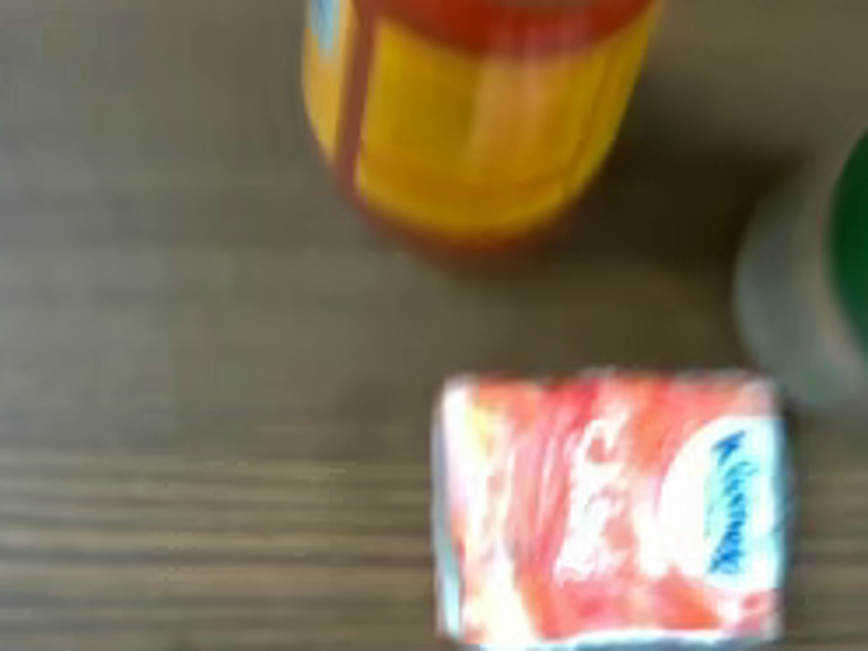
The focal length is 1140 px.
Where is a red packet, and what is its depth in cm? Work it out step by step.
Position in the image: (610, 474)
Opposite edges: (435, 539), (785, 523)
Span in pixels = √((785 − 435)² + (539 − 523)²) = 350 px
Real span ≈ 7.0 cm
Distance from the camera = focal length × real span / span in pixels = 1140 × 7.0 / 350 = 22.8 cm
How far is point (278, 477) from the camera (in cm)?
24.5
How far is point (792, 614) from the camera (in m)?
0.26
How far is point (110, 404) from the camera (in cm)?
24.1
